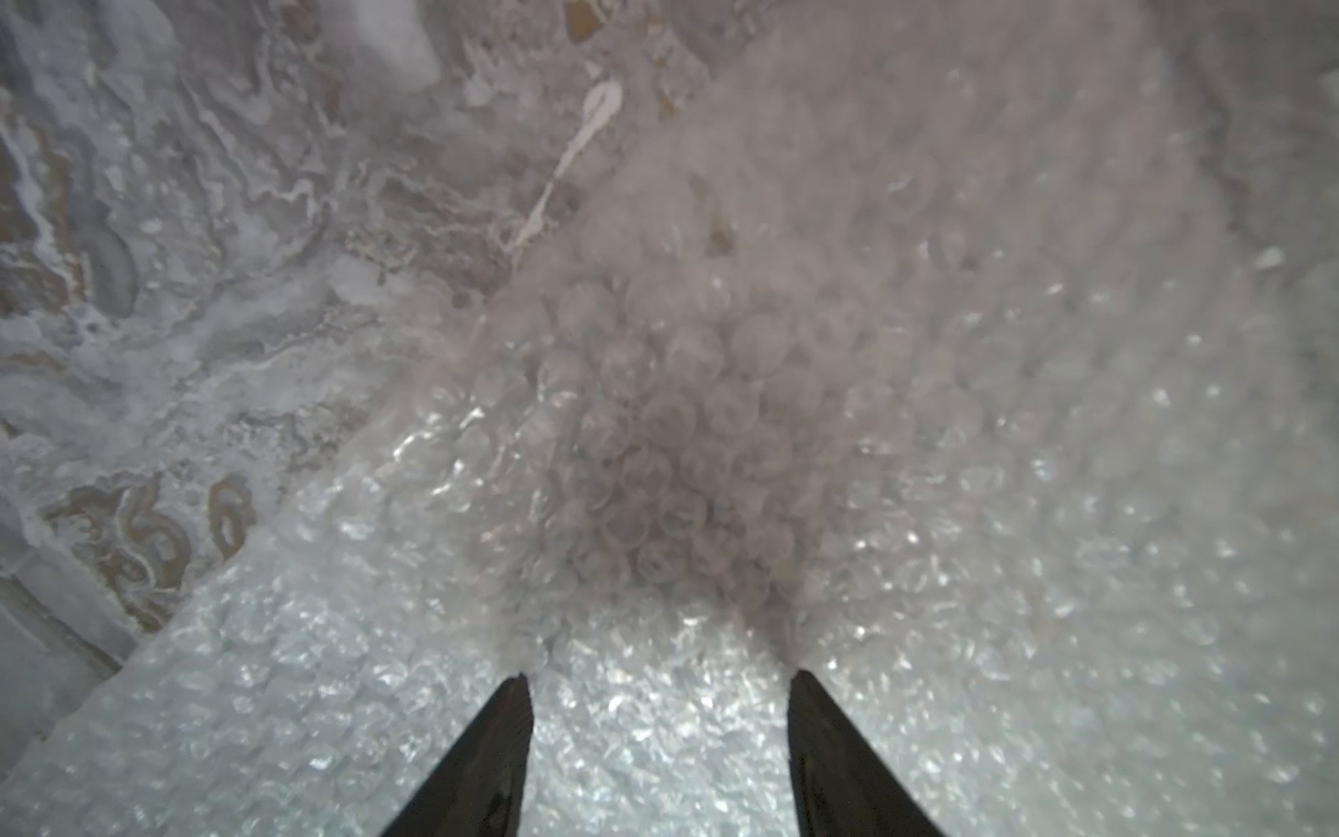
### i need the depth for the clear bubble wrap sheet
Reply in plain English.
8.3 centimeters.

